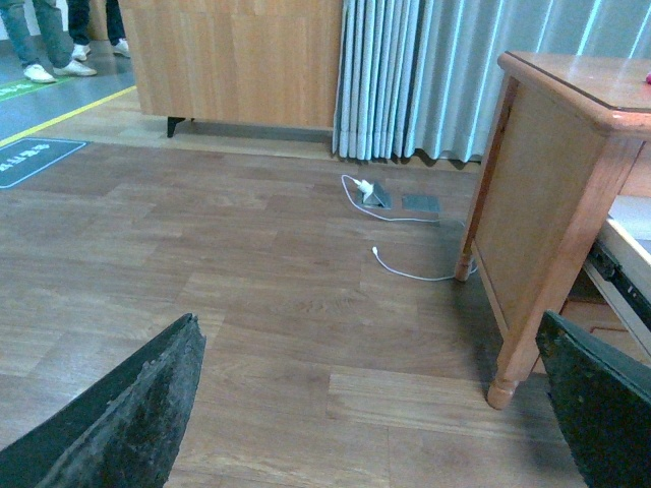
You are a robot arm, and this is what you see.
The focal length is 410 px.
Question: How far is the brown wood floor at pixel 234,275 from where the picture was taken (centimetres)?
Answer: ~101.7 centimetres

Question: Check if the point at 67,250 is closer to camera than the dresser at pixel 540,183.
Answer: No

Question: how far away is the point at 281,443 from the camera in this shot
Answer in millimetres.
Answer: ~648 millimetres

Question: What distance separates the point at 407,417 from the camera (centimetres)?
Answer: ~69.7 centimetres

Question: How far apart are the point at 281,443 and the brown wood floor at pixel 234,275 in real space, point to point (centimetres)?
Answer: ~47.2 centimetres

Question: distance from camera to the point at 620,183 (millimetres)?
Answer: ~446 millimetres

